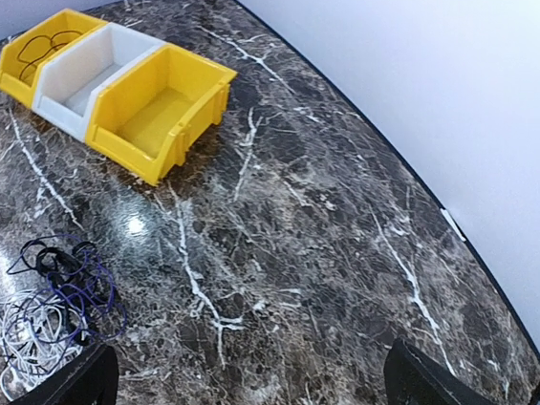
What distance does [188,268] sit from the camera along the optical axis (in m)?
0.347

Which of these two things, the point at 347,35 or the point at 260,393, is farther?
the point at 347,35

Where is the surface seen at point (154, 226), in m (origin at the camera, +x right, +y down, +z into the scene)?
(-0.133, 0.028, 0.362)

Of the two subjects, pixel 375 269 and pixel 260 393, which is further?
pixel 375 269

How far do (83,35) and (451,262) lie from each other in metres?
0.648

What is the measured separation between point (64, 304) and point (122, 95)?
26.5 centimetres

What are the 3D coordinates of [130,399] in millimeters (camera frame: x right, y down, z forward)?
(-135, 196, 262)

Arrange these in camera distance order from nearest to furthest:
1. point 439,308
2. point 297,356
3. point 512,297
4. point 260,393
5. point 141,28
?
1. point 260,393
2. point 297,356
3. point 439,308
4. point 512,297
5. point 141,28

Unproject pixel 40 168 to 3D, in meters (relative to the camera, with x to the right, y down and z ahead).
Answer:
(-0.305, -0.045, 0.361)

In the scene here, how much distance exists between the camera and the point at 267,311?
1.121 feet

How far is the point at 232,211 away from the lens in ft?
1.292

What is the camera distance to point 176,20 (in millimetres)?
588

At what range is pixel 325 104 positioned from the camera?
53.3 cm

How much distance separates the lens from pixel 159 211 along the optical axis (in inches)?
14.66

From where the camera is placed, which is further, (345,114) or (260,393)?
(345,114)

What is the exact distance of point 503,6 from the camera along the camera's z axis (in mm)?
288

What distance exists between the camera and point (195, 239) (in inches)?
14.40

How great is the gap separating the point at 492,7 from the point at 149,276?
530mm

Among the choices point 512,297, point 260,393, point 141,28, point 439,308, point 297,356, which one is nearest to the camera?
point 260,393

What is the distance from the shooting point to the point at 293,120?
496mm

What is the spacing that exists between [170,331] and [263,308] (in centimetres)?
10.2

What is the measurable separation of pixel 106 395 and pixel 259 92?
1.628ft

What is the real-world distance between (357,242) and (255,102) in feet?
0.864
